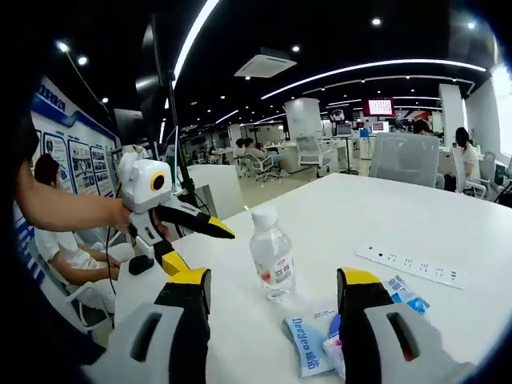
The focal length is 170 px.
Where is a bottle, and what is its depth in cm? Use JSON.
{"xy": [269, 246], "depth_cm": 22.8}
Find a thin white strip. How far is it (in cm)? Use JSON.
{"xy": [366, 66], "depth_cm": 264.0}
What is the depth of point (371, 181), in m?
0.802
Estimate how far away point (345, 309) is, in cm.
6.4
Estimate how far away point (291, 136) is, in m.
5.092
